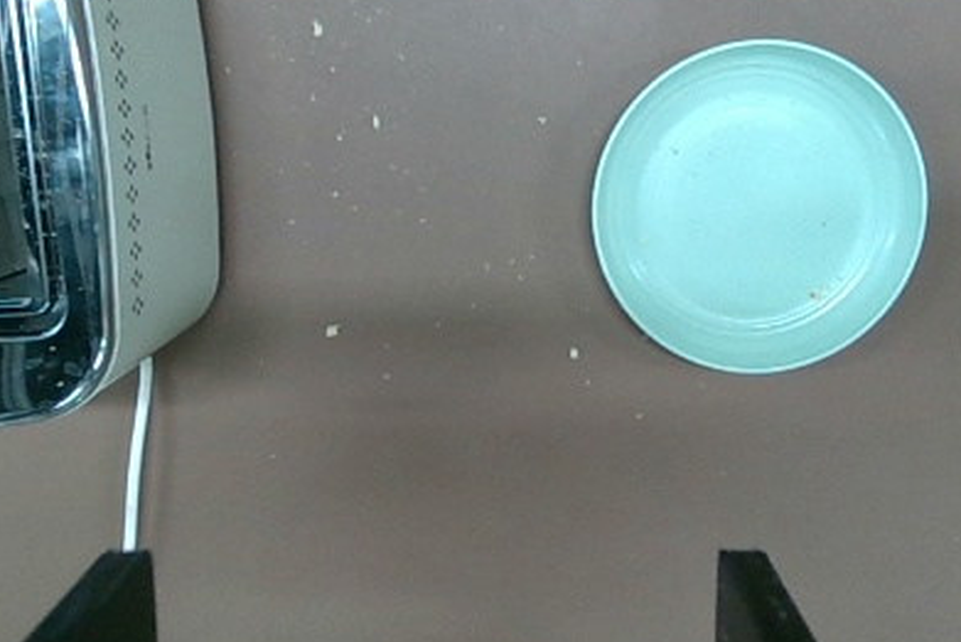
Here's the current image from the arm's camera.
**Question:** Quick check: fingertips to the toaster at (124,153), along the approach axis, how far?
[a] 0.271 meters
[b] 0.465 meters
**Answer:** a

**Question:** Quick one: fingertip distance to the pale green plate at (755,205)?
[a] 0.276 meters
[b] 0.718 meters
[c] 0.445 meters
**Answer:** c

**Question:** What's the planar correction from the current tool axis to the toaster at (124,153)?
[a] left 0.159 meters and up 0.064 meters
[b] right 0.159 meters and up 0.064 meters
[c] right 0.159 meters and down 0.064 meters
[d] left 0.159 meters and down 0.064 meters
**Answer:** a

